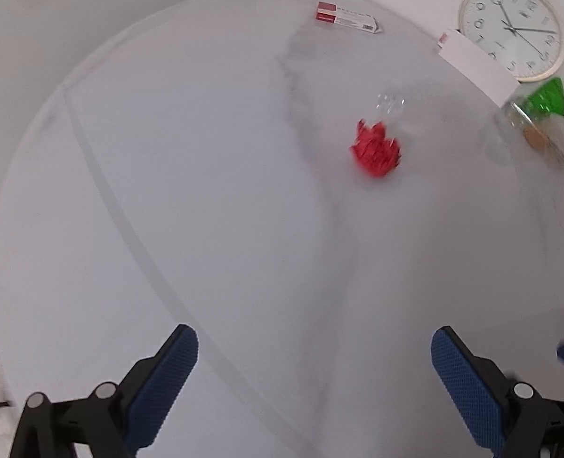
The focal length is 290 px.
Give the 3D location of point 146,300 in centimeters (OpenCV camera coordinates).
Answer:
(-12.5, 6.2, 23.7)

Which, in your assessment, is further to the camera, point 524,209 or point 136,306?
point 524,209

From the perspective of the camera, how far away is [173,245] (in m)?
0.262

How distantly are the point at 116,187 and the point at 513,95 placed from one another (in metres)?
0.749

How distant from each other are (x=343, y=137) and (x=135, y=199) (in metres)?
0.253

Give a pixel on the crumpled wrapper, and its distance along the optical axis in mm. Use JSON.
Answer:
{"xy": [375, 148], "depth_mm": 295}

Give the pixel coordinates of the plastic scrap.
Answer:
(547, 96)

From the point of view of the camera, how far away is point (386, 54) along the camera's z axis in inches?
18.48

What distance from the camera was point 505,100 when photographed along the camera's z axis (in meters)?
0.448

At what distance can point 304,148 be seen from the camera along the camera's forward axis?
0.329 meters

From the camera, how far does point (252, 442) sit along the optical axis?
0.194m

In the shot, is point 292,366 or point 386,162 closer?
point 292,366

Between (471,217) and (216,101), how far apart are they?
1.200 feet

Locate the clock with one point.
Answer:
[510,28]

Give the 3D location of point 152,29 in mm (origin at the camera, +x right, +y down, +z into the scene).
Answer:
(-271, -402, 438)

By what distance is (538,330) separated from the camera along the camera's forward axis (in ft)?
0.854

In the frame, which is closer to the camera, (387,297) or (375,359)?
(375,359)

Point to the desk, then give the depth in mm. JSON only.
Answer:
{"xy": [235, 228], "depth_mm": 277}

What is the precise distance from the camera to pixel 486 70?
446 mm

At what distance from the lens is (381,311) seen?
255mm

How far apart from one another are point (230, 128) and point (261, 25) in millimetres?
307
